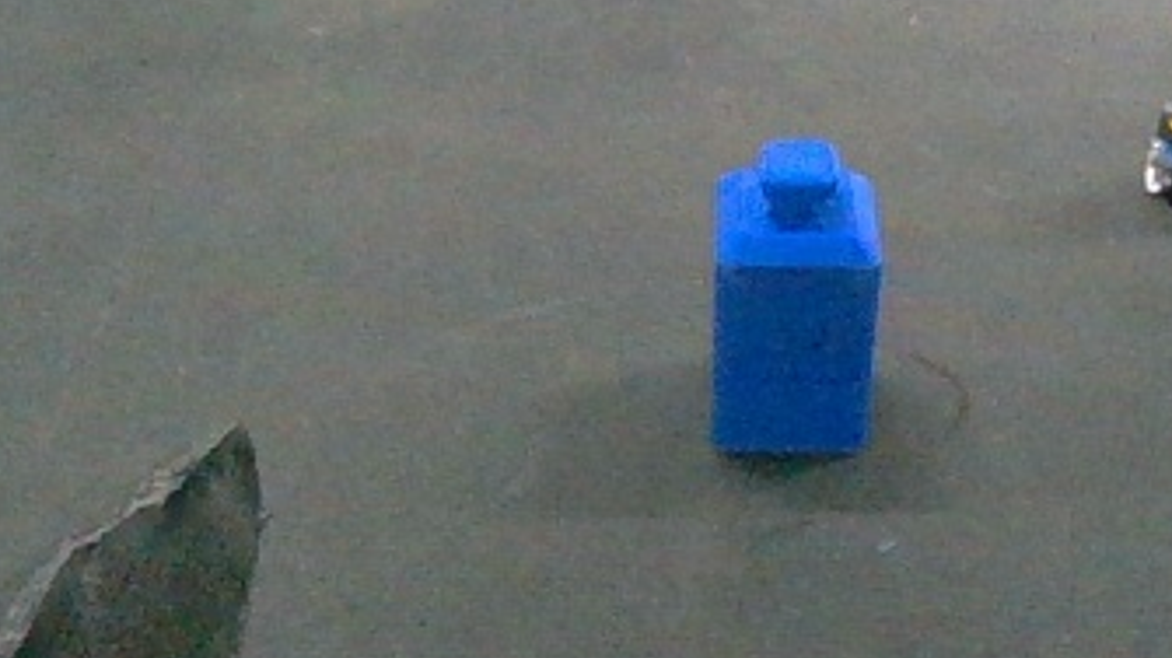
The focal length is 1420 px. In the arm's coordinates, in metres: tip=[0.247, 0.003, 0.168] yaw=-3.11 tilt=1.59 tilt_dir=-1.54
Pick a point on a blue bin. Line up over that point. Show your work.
Blue bin: at (799, 215)
Spot straight below the gripper: below the picture
Error right in the picture ~ 0.016 m
Error up in the picture ~ 0.263 m
Picture right, in the arm's axes = (cos(yaw), sin(yaw)) = (cos(-3.11), sin(-3.11)) = (-1.000, -0.032)
Picture up, in the arm's axes = (-sin(yaw), cos(yaw)) = (0.032, -1.000)
Move = error right * picture right + error up * picture up = 0.016 * (-1.000, -0.032) + 0.263 * (0.032, -1.000) = (-0.008, -0.264) m
Target = tip + move = (0.247, 0.003) + (-0.008, -0.264) = (0.239, -0.261) m
Length of the move = sqrt((-0.008)**2 + (-0.264)**2) = 0.264 m
Lined up before moving (within 0.02 m)? 0.264 >= 0.02, so no
